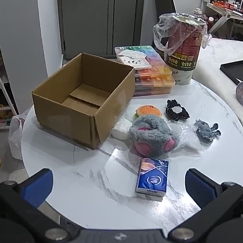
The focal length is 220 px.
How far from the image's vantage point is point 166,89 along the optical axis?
1.947 feet

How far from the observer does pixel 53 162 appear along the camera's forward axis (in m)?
0.419

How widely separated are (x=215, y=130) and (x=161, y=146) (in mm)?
188

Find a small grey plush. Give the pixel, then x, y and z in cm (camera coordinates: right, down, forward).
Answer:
[206,129], at (20.1, 1.9, 48.1)

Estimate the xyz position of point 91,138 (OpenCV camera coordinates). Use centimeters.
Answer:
(-5.8, 3.3, 41.9)

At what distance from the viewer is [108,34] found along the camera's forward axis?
6.560 ft

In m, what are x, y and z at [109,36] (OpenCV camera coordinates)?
(-0.119, -0.838, 2.012)

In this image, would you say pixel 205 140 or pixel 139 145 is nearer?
pixel 139 145

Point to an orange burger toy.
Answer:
(147, 110)

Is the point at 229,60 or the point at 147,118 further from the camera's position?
the point at 229,60

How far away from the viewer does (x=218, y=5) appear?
5.468 ft

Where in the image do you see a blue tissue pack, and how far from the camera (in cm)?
(152, 178), 37.8 cm

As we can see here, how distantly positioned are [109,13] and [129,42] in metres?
0.387

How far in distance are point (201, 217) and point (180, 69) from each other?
59.4cm

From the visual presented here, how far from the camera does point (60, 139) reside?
463 mm

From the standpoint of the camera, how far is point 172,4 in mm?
1462

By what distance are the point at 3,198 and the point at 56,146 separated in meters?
0.385

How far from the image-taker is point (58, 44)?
5.889ft

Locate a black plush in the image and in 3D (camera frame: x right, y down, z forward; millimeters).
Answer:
(176, 109), at (139, -29, 530)

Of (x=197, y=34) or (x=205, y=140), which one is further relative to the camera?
(x=197, y=34)

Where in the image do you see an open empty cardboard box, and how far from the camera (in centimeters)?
(82, 96), 56.0 centimeters

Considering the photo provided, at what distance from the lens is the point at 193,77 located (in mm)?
1277

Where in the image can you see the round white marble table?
(224, 157)
